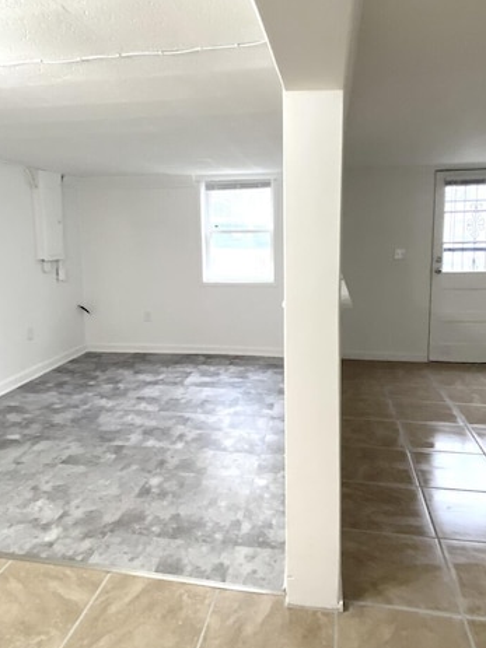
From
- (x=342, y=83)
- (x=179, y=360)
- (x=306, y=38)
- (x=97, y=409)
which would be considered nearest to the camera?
(x=306, y=38)

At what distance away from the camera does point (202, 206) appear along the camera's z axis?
5.61m

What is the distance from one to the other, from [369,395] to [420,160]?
91.0 inches

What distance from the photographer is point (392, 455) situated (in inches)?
126

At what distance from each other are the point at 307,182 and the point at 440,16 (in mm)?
698

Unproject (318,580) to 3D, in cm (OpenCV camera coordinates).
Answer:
(29, 97, 189)

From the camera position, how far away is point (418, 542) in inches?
91.0

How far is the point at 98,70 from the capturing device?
6.69 ft

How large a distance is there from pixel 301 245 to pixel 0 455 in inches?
104

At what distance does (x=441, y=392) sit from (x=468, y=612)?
2.76m

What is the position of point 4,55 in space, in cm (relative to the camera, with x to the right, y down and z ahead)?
(-94, -107, 187)

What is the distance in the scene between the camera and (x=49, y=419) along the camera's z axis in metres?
3.90

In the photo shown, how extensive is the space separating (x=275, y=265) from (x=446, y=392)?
2.26 m

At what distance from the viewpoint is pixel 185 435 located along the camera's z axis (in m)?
3.55

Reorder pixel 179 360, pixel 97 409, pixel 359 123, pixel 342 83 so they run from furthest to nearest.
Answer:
1. pixel 179 360
2. pixel 97 409
3. pixel 359 123
4. pixel 342 83

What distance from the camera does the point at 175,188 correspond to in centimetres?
560

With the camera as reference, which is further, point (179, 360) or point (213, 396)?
point (179, 360)

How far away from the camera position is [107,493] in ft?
9.06

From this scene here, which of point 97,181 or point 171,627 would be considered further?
point 97,181

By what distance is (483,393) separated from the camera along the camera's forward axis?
4.40m

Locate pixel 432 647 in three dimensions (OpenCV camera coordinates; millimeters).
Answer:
(652, 1108, 1732)

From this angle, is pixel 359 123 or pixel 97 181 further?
pixel 97 181

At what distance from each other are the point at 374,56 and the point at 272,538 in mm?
2185
